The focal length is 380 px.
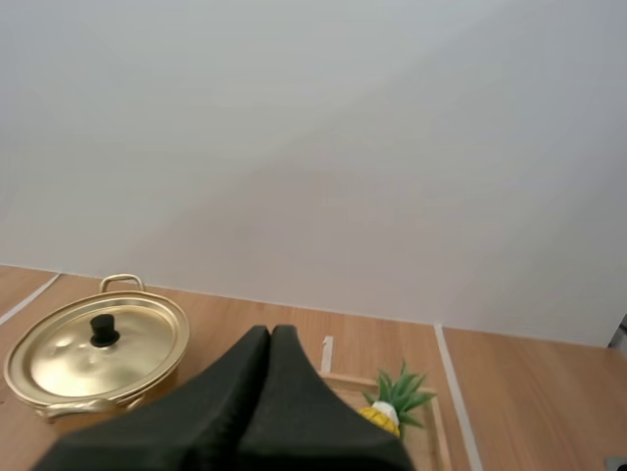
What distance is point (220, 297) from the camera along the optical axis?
607 mm

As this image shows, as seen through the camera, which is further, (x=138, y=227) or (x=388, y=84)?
(x=138, y=227)

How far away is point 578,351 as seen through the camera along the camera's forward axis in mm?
561

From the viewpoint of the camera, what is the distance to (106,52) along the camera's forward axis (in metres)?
0.456

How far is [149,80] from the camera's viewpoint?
46.6 centimetres

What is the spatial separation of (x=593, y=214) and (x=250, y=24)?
483mm

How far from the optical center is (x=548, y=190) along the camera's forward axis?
47.6 cm

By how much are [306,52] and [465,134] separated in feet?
0.697

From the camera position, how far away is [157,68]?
45.8cm

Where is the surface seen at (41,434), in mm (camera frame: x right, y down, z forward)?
(-276, 196, 378)

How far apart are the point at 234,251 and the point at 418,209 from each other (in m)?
0.272

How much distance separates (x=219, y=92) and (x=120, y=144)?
0.162 metres

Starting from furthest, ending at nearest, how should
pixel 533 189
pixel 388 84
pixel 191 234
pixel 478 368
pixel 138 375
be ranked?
pixel 191 234, pixel 478 368, pixel 533 189, pixel 388 84, pixel 138 375

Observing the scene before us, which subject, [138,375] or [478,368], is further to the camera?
[478,368]

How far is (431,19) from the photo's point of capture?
15.96 inches

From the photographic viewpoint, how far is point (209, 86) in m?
0.462

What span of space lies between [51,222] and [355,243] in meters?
0.469

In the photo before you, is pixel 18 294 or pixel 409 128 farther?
pixel 18 294

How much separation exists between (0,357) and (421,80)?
0.604m

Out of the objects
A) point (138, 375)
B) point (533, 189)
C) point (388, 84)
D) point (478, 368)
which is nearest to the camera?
point (138, 375)

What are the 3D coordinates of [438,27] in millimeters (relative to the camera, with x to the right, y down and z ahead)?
(133, -229, 409)

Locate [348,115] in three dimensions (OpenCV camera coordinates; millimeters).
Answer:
(39, -150, 460)

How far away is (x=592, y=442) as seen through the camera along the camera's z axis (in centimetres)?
42.4
